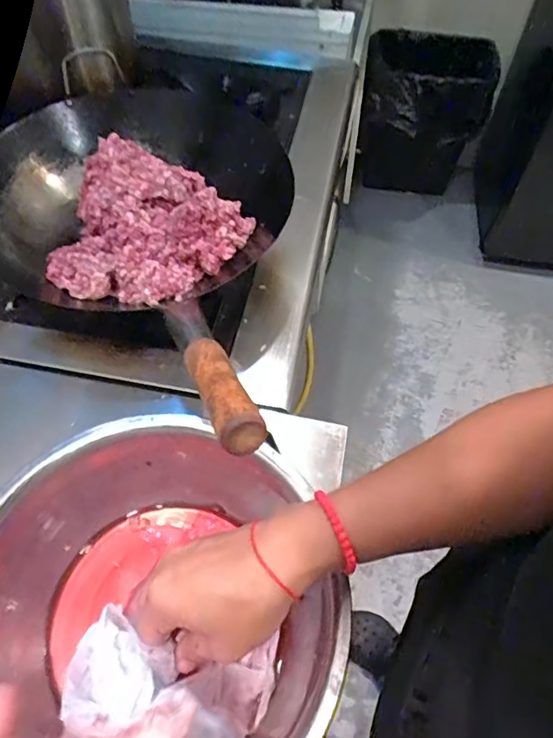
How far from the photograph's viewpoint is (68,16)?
2.598ft

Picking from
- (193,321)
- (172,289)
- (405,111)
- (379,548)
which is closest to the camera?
(379,548)

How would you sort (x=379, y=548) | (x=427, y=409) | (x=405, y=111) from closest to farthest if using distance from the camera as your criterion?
(x=379, y=548)
(x=427, y=409)
(x=405, y=111)

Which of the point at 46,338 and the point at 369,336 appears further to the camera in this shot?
the point at 369,336

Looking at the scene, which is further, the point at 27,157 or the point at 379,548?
the point at 27,157

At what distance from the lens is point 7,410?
0.567 metres

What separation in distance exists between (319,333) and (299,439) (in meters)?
0.984

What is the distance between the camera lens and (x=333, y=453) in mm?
545

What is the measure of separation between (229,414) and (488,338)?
141.8 cm

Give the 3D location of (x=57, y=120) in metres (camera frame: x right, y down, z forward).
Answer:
(-0.283, -0.320, 0.672)

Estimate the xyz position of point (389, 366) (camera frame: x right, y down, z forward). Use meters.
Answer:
(0.333, -0.006, 1.535)

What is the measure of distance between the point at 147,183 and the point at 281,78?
1.603 feet

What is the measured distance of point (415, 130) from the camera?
171.3cm

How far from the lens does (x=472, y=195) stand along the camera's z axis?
2029 millimetres

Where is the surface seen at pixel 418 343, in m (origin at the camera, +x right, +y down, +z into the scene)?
(0.433, -0.076, 1.591)

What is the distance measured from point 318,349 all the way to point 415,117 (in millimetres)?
848

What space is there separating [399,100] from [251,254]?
1.247 metres

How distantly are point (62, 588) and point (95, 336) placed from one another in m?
0.280

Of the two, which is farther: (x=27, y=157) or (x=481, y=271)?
(x=481, y=271)

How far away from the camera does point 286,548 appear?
11.93 inches

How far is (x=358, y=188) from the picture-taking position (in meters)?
1.859

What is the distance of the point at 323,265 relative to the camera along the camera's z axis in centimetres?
161.6

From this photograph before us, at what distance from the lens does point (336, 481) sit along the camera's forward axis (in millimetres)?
530
